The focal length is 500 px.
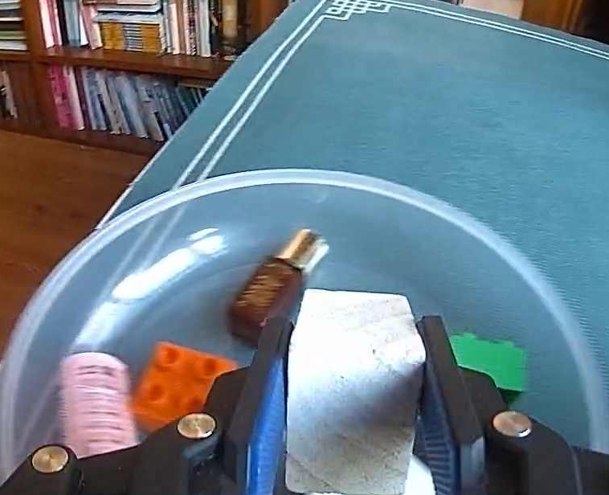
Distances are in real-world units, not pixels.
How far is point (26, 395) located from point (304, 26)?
1.323 feet

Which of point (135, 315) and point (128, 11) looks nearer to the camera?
point (135, 315)

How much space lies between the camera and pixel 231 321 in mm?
200

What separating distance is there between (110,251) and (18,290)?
110.5cm

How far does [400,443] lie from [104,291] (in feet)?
0.475

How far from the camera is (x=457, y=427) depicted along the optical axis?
7.9cm

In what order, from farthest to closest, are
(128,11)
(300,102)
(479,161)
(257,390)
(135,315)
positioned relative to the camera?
1. (128,11)
2. (300,102)
3. (479,161)
4. (135,315)
5. (257,390)

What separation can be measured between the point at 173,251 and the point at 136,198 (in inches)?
2.87

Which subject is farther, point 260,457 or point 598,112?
point 598,112

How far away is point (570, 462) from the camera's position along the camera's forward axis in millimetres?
65

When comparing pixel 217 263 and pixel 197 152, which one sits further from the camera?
pixel 197 152

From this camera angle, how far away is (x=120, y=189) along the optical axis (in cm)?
138.8

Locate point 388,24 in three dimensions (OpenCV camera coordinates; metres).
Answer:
(0.082, -0.224, 0.456)

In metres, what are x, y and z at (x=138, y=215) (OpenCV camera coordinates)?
(-0.074, -0.013, 0.210)

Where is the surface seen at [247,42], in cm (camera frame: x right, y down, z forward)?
(-15.9, -53.1, 121.2)

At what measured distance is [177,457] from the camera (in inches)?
2.94

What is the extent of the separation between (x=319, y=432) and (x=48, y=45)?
1641 mm

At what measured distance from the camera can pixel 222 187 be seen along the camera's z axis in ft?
0.736

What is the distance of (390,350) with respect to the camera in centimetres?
10.5

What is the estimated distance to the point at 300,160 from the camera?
0.300 m

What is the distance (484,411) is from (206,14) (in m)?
1.317

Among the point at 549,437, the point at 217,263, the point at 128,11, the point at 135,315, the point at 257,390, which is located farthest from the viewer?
the point at 128,11

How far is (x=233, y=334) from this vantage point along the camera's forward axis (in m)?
0.204
